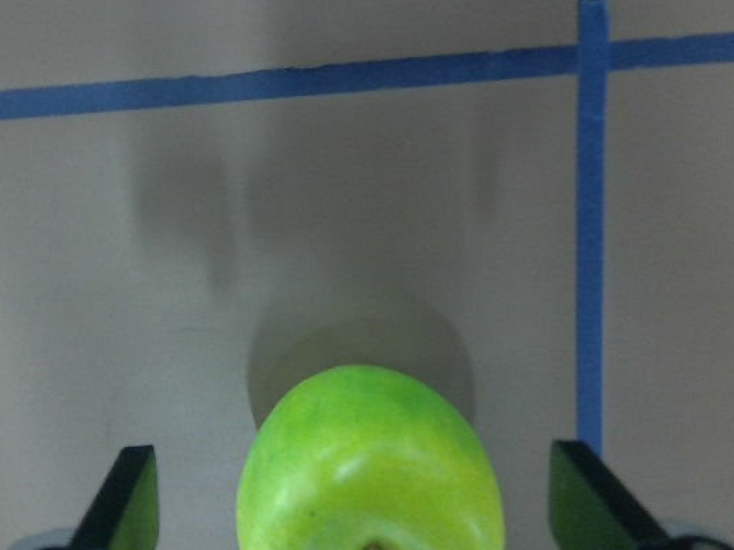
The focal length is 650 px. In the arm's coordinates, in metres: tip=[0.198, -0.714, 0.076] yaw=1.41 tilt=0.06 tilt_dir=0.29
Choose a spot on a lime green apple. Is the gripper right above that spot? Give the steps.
Lime green apple: pixel (365, 468)
Where the gripper would land: (337, 394)
Gap right in the picture: about 0.007 m
Gap up in the picture: about -0.016 m
Picture right, in the arm's axes = (cos(yaw), sin(yaw)) = (cos(1.41), sin(1.41)) = (0.160, 0.987)
Picture up, in the arm's axes = (-sin(yaw), cos(yaw)) = (-0.987, 0.160)
Move = gap right * picture right + gap up * picture up = 0.007 * (0.160, 0.987) + (-0.016) * (-0.987, 0.160) = (0.017, 0.004) m
Goal = tip + move = (0.198, -0.714) + (0.017, 0.004) = (0.215, -0.710) m
Length of the move = sqrt(0.017^2 + 0.004^2) = 0.017 m
Lined up (within 0.02 m)? 0.017 < 0.02, so yes
